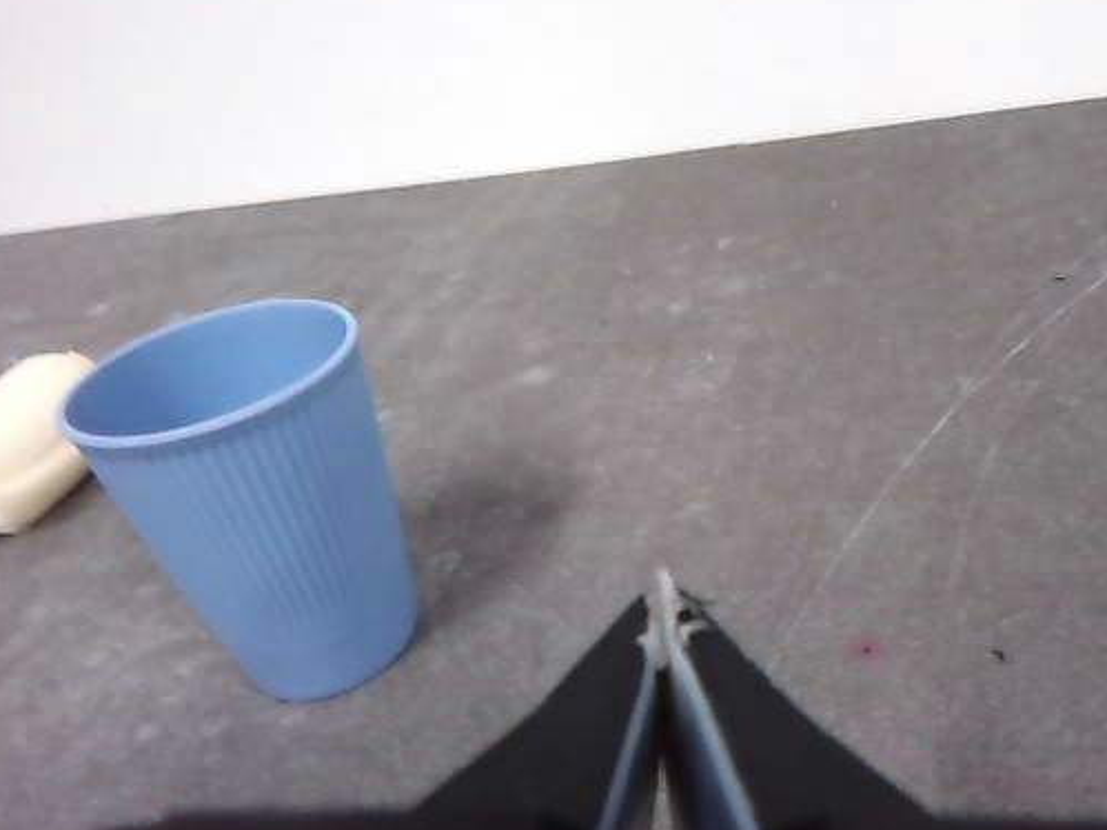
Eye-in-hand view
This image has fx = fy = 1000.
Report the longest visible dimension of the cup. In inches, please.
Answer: 4.8 inches
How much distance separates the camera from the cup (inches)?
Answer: 10.0 inches
